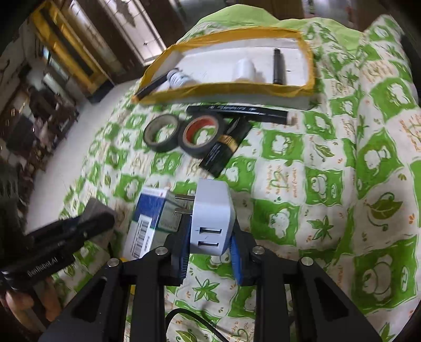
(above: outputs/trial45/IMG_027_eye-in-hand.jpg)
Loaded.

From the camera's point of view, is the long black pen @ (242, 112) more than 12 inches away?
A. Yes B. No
B

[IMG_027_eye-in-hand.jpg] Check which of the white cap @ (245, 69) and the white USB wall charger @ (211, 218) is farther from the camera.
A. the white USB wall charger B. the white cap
B

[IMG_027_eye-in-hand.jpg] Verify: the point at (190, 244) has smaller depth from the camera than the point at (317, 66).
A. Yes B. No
A

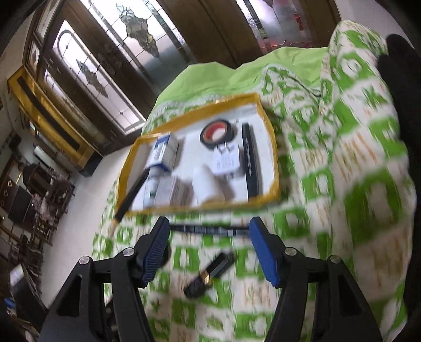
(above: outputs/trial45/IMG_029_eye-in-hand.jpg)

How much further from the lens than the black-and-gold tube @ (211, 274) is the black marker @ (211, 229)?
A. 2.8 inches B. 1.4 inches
B

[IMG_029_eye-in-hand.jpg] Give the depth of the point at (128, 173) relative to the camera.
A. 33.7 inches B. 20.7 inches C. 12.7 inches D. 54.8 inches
C

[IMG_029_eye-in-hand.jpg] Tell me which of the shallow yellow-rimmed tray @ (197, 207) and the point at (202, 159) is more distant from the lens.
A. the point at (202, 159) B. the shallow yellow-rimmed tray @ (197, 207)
A

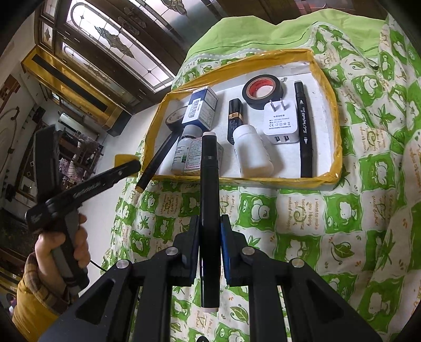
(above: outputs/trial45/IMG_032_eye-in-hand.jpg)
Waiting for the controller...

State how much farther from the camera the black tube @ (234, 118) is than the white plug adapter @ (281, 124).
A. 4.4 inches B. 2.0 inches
B

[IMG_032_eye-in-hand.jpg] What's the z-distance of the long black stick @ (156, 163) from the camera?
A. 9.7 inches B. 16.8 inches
A

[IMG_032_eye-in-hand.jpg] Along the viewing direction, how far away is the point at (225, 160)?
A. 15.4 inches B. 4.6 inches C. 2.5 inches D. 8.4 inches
D

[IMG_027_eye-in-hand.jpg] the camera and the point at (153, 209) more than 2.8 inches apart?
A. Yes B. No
A

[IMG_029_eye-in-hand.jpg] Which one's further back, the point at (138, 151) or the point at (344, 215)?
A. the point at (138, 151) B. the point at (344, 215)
A

